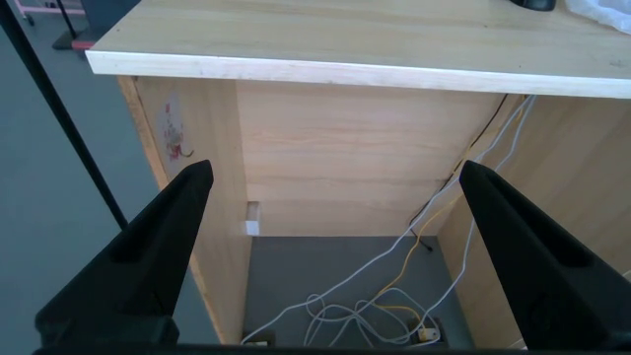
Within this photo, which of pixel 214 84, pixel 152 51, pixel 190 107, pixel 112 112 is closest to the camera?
pixel 152 51

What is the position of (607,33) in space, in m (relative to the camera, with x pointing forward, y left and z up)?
(0.371, -0.323, 0.168)

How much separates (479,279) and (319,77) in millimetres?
1038

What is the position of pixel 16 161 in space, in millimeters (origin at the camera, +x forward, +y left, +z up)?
(1474, 1367, 100)

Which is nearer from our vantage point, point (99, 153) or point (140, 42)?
point (140, 42)

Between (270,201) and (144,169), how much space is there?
0.793 meters

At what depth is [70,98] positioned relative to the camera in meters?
1.794

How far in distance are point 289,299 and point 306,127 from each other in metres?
0.592

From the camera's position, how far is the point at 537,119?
2.724ft

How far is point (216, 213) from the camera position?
623 millimetres

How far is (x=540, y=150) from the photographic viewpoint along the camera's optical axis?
0.824 meters

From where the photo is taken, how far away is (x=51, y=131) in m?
1.618

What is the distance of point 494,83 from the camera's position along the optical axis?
0.262 metres

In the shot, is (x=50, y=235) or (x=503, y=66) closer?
(x=503, y=66)

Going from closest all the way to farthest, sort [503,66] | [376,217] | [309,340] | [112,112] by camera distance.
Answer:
1. [503,66]
2. [309,340]
3. [376,217]
4. [112,112]

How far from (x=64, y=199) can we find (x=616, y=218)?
5.959ft

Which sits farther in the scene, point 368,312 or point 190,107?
point 368,312

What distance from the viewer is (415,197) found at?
3.805 ft

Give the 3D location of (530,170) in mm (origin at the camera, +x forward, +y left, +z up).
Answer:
(854, -550, 34)

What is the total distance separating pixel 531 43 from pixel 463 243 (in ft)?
3.101

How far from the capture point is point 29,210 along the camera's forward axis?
1.332 m

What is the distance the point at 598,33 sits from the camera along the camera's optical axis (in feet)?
1.214

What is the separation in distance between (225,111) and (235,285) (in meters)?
0.462
